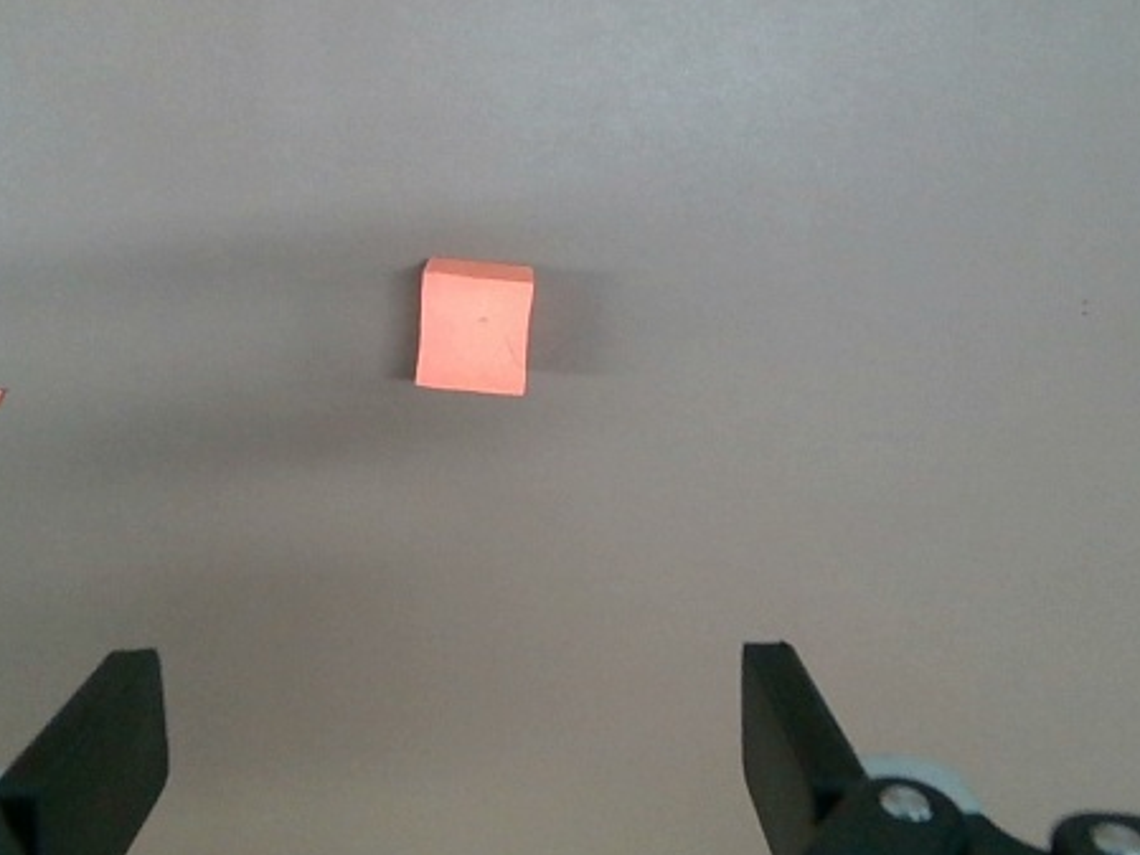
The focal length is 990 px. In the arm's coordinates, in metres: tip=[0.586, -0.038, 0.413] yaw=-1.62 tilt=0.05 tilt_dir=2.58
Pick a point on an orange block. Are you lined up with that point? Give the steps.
Orange block: pixel (476, 300)
Going straight down, the gripper lands at: (508, 307)
Error right in the picture ≈ -0.017 m
Error up in the picture ≈ 0.004 m
Picture right, in the arm's axes = (cos(yaw), sin(yaw)) = (cos(-1.62), sin(-1.62)) = (-0.049, -0.999)
Picture up, in the arm's axes = (-sin(yaw), cos(yaw)) = (0.999, -0.049)
Move = error right * picture right + error up * picture up = -0.017 * (-0.049, -0.999) + 0.004 * (0.999, -0.049) = (0.005, 0.017) m
Target = tip + move = (0.586, -0.038) + (0.005, 0.017) = (0.591, -0.021) m
Length of the move = sqrt(0.005^2 + 0.017^2) = 0.018 m
Lined up (within 0.02 m)? 0.018 < 0.02, so yes
